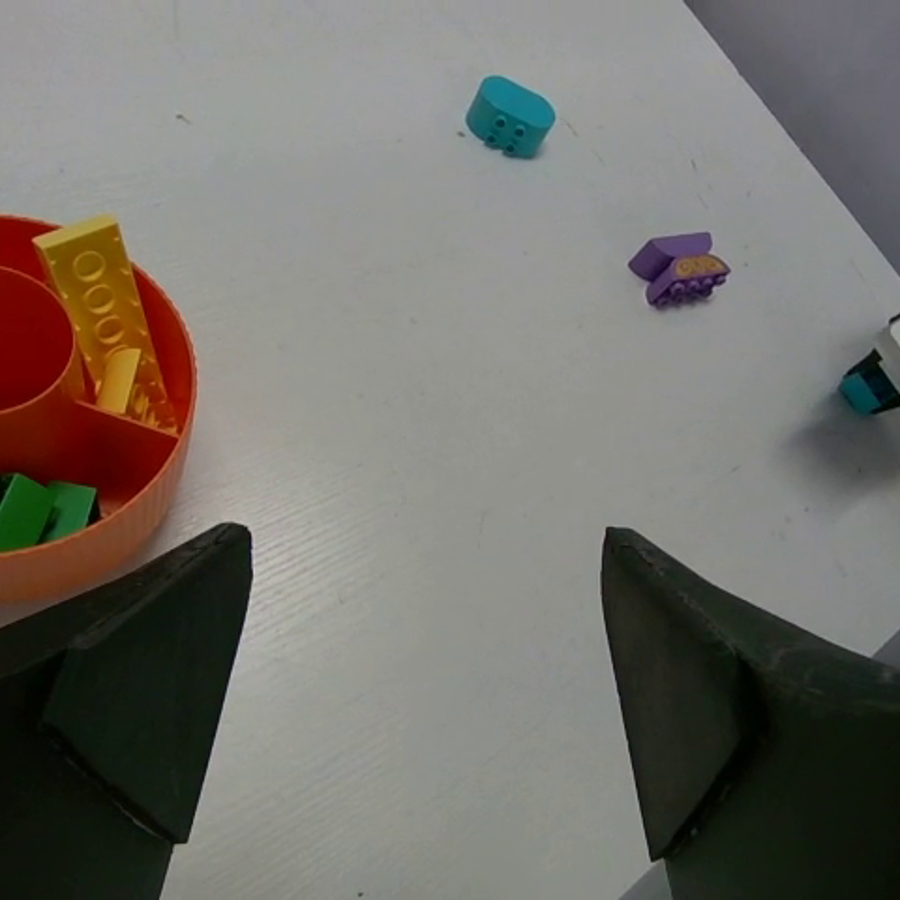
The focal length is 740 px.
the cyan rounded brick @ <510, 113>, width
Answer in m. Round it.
approx. 0.06 metres
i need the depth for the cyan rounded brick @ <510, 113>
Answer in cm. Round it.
approx. 55 centimetres
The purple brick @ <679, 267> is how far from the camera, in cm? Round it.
approx. 55 centimetres
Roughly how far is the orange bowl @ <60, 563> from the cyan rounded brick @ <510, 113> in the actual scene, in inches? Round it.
approx. 18 inches
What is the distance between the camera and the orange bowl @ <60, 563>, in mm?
approx. 282 millimetres
